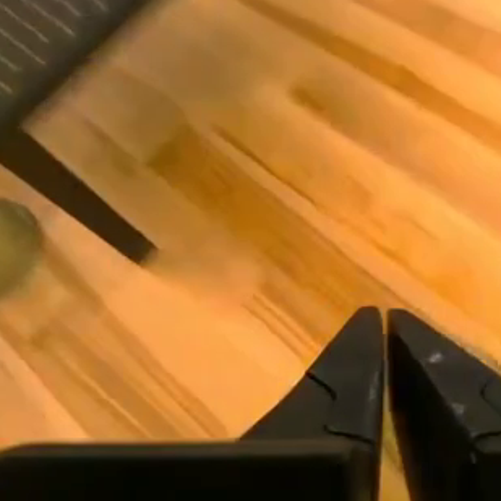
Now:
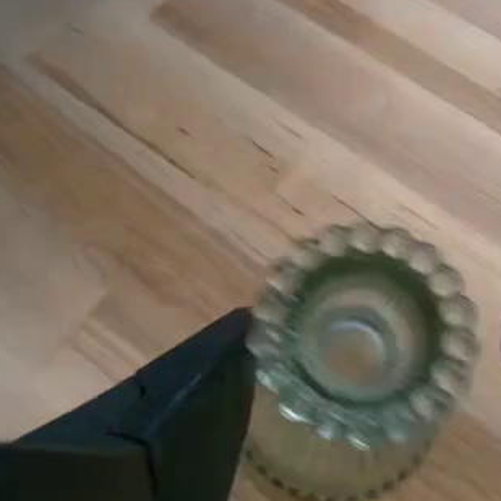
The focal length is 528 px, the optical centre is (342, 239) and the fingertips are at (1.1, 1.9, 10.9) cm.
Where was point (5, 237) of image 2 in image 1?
[208, 245]
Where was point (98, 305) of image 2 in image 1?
[261, 285]
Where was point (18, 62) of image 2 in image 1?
[207, 130]
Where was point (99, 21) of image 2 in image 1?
[253, 100]
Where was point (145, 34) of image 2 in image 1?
[282, 107]
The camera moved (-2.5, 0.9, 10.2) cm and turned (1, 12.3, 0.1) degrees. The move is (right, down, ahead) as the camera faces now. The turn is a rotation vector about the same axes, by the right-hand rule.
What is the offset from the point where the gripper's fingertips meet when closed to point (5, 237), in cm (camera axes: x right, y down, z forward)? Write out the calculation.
Same point in image 1: (208, 245)
Lens distortion: small
With the camera's turn undone = (208, 245) rotated by (-1, -12.3, -0.1) degrees = (78, 256)
Parallax in x = 78 - 5 = 73 px
Pixels from centre = 78 - 342 = -264 px
Depth = (focal length · move right - pixels from centre · move ahead) / parallax = (528 · (-2.5) - (-264) · 10.2) / 73 = (-1320 - (-2692.8)) / 73 = 1372.8 / 73 = 18.8 cm
Right of the camera ≈ -12.2 cm
Down from the camera ≈ -0.1 cm
From the fingertips = (right, down, depth) - fingertips = (-12.2, -0.1, 18.8) - (1.1, 1.9, 10.9) = (-13.3, -2.0, 7.9) cm
Between the fingers? no
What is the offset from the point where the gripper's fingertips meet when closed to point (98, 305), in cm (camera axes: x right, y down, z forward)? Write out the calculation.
Same point in image 1: (261, 285)
Lens distortion: small
With the camera's turn undone = (261, 285) rotated by (-1, -12.3, -0.1) degrees = (139, 298)
Parallax in x = 139 - 98 = 41 px
Pixels from centre = 139 - 342 = -203 px
Depth = (focal length · move right - pixels from centre · move ahead) / parallax = (528 · (-2.5) - (-203) · 10.2) / 41 = (-1320 - (-2070.6)) / 41 = 750.6 / 41 = 18.3 cm
Right of the camera = (x - centre x) · depth / focal length = (98 - 342) · 18.3 / 528 = -8.5 cm
Down from the camera = (y - centre y) · depth / focal length = (305 - 239) · 18.3 / 528 = 2.3 cm
From the fingertips = (right, down, depth) - fingertips = (-8.5, 2.3, 18.3) - (1.1, 1.9, 10.9) = (-9.6, 0.4, 7.4) cm
Between the fingers? no
